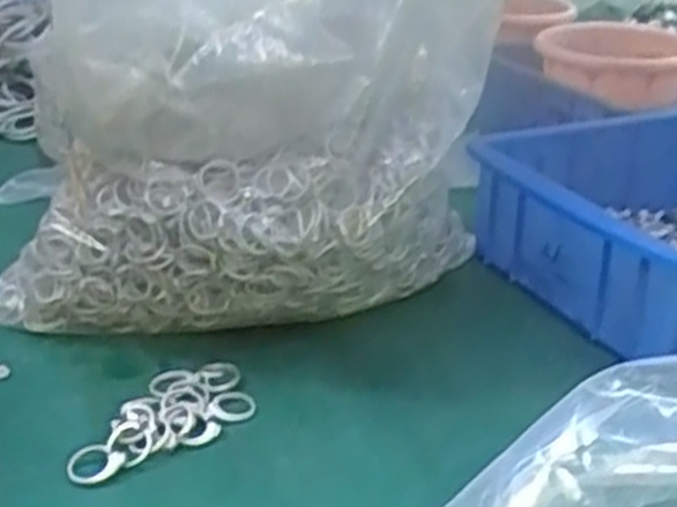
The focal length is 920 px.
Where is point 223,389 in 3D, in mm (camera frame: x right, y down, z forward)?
(-60, 71, 479)

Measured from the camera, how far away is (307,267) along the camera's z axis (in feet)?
1.547

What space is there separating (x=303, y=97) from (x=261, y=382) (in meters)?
0.154

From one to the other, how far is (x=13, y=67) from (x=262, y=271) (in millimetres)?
562

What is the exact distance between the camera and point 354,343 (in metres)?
0.541

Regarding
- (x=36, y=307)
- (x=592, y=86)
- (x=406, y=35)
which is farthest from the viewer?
(x=592, y=86)

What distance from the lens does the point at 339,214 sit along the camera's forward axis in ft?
1.527

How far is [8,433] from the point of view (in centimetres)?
44.7

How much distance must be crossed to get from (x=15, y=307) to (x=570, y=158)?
0.385m

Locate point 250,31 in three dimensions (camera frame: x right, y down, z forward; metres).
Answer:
(-0.043, -0.107, 0.441)

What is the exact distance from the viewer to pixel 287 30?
0.459 metres

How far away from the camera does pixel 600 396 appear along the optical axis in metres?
0.265

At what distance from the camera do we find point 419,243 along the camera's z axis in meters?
0.527

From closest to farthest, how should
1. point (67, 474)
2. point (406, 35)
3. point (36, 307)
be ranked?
point (67, 474) → point (406, 35) → point (36, 307)

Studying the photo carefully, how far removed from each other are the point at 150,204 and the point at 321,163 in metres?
0.089

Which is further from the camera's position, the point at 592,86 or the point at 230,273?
the point at 592,86

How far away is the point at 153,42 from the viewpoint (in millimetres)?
445

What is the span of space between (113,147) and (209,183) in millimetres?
52

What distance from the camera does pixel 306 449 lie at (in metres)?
0.453

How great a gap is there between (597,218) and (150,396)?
0.859ft

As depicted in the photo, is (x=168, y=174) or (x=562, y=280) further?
(x=562, y=280)

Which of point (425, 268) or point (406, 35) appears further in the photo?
point (425, 268)

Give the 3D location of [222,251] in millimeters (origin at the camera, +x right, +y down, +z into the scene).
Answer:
(-58, -1, 462)
